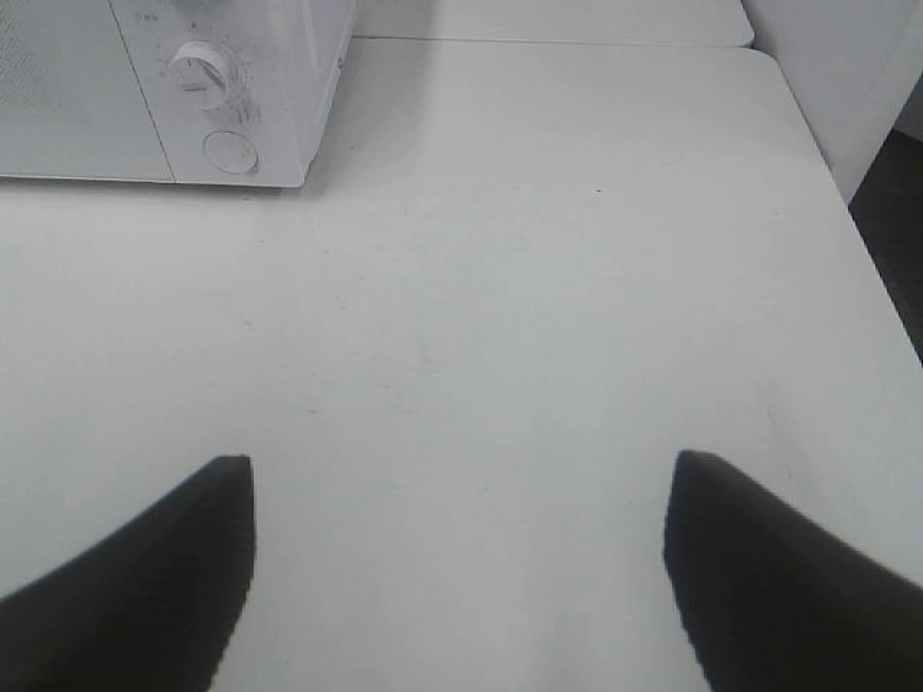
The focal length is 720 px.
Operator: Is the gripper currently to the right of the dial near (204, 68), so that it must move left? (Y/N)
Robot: Y.
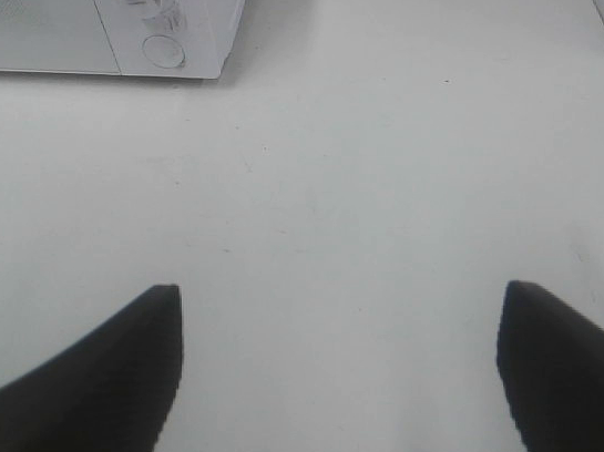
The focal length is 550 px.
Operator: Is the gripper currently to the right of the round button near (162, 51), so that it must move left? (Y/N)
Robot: Y.
